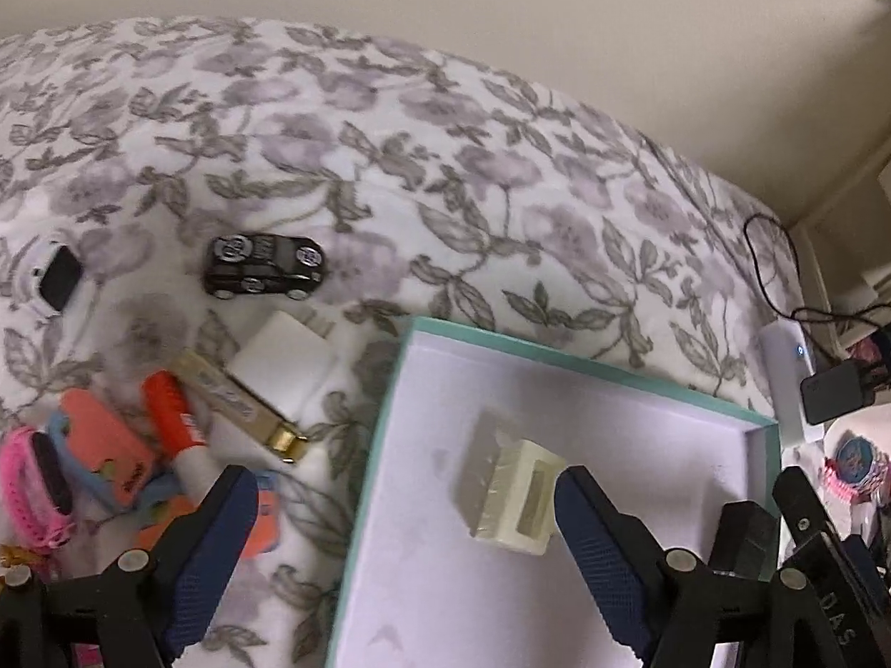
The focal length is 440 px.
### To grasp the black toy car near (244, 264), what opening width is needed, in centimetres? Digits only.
3.3

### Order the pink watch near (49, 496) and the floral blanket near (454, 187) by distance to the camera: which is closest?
pink watch

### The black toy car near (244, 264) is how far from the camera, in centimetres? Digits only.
22.2

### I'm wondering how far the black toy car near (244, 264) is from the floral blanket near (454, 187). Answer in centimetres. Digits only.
15.9

